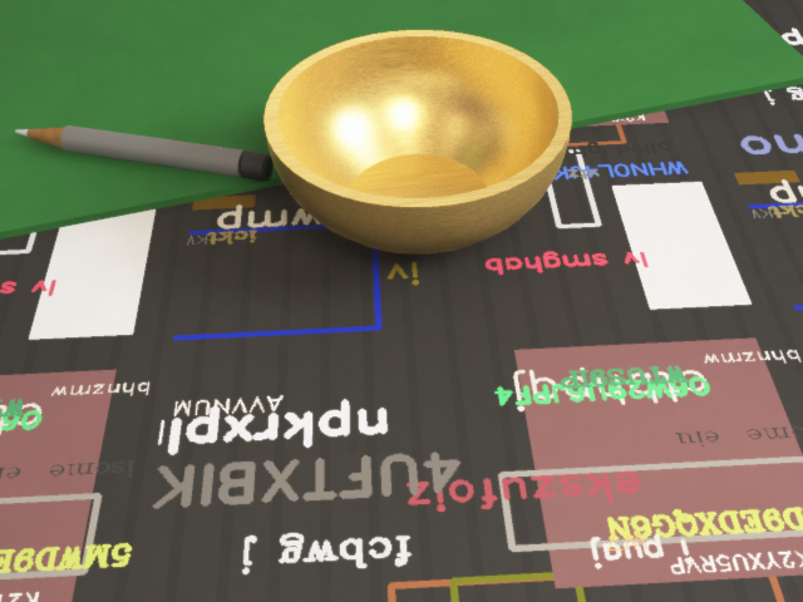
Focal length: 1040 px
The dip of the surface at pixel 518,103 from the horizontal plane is 70°.
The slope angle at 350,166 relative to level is 38°.
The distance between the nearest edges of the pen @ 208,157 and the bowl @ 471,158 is 0.6 inches.
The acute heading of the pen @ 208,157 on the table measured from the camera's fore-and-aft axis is 75°.
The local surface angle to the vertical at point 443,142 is 52°.
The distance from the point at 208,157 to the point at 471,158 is 3.4 inches.
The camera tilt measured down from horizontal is 45°.
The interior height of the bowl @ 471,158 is 1.3 inches.
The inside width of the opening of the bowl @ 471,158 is 3.3 inches.
